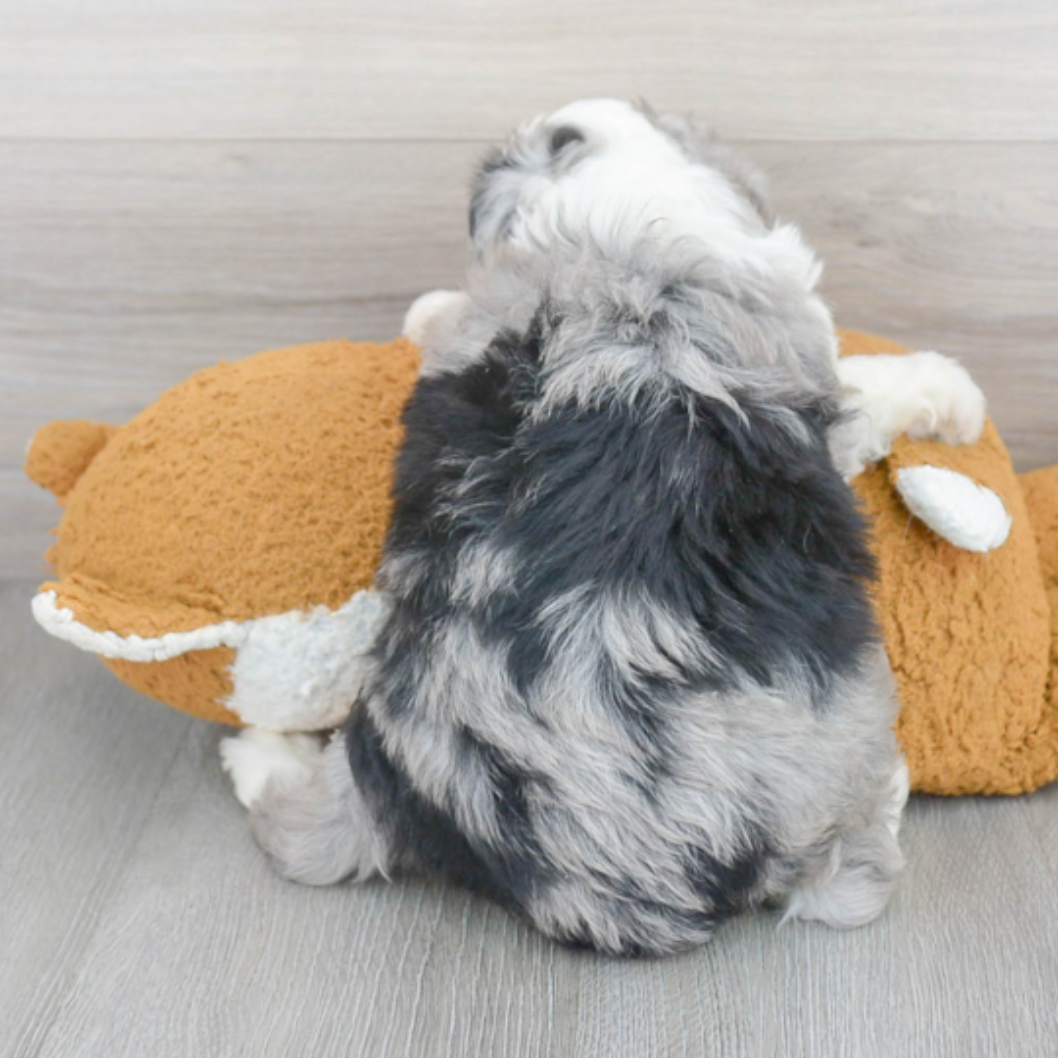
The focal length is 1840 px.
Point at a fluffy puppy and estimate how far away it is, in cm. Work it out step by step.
Location: (627, 567)
Opposite edges: (592, 943), (669, 120)
Span in pixels = √((669 − 592)² + (943 − 120)²) = 827 px
Physical span ≈ 25.8 cm
Distance = focal length × physical span / span in pixels = 1840 × 25.8 / 827 = 57.4 cm
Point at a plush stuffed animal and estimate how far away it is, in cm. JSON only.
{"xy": [955, 604], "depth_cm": 65.3}
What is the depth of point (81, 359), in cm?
79.2
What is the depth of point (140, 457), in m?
0.658
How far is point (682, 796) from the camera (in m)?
0.563
